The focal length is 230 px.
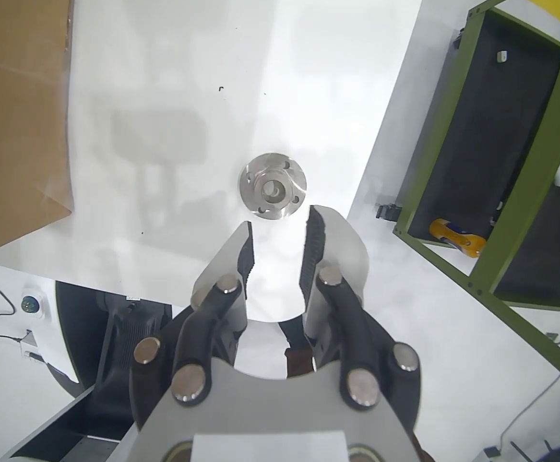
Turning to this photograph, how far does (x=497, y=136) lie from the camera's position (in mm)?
663

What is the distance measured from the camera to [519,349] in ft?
3.909

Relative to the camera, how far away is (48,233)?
8.39 inches

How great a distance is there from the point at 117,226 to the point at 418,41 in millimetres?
930

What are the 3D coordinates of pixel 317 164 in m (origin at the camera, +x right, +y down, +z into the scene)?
(0.029, -0.055, 0.192)

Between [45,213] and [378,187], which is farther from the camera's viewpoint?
[378,187]

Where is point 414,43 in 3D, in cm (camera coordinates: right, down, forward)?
(41.2, -57.4, 66.2)

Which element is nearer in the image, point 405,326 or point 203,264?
point 203,264

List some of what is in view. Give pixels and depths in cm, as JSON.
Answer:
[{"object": "metal flange", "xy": [273, 186], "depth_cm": 18.2}, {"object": "green rack", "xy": [501, 125], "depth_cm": 65.1}]

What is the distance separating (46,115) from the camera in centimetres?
15.6

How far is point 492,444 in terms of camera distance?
5.198 feet

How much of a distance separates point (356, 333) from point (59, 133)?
248mm

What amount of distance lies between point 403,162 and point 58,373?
1.315 metres

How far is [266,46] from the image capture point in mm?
161

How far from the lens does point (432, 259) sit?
1.937 feet

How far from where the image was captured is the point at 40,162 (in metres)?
0.161

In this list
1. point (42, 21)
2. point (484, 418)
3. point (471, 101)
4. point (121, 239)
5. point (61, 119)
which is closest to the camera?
point (42, 21)

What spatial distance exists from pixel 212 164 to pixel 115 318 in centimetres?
70.9
